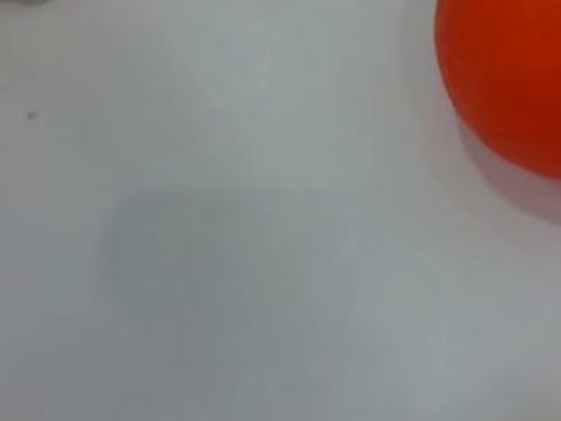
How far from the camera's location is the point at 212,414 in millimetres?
240

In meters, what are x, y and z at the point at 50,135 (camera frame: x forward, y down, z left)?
(0.293, -0.023, 0.072)

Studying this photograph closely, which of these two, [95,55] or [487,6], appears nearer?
[487,6]

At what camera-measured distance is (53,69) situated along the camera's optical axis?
30.7 centimetres

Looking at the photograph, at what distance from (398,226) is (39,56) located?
0.447 feet

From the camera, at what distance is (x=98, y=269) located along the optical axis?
0.876 feet

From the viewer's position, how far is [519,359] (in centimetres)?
23.1

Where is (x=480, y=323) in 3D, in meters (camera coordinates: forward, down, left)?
(0.238, 0.028, -0.050)

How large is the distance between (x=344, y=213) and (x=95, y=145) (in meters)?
0.082

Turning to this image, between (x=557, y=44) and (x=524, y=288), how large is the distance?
0.065 meters

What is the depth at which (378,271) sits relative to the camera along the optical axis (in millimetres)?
250

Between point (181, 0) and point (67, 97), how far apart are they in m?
0.049

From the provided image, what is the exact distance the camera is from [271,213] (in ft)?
0.868

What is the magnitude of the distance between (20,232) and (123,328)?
0.048 m

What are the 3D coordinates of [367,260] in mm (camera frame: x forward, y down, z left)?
(252, 13, -23)

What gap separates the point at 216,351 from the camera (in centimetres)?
24.8

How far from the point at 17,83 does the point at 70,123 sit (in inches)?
1.09

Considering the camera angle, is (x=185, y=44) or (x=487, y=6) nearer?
(x=487, y=6)

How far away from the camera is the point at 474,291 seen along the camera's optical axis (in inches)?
9.53

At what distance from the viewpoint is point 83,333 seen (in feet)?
0.846
